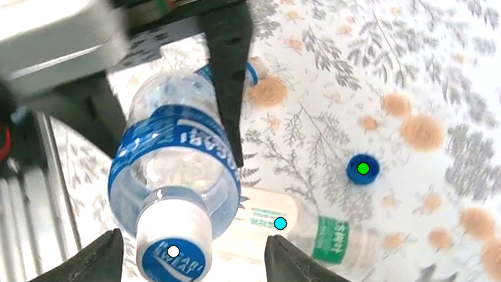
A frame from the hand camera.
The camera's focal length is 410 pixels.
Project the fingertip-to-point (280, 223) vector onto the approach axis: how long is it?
12.2cm.
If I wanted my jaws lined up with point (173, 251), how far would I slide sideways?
Left: 0.8cm.
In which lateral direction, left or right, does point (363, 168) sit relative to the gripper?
Right.
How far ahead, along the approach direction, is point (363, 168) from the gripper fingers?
20.5cm.
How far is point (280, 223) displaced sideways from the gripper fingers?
Right: 7.1cm.
